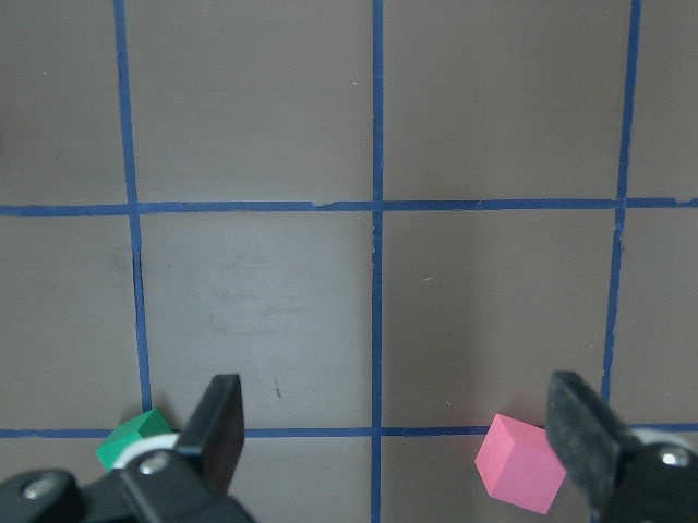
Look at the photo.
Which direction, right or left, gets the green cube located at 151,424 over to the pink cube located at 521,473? right
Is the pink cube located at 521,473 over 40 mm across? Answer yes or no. yes
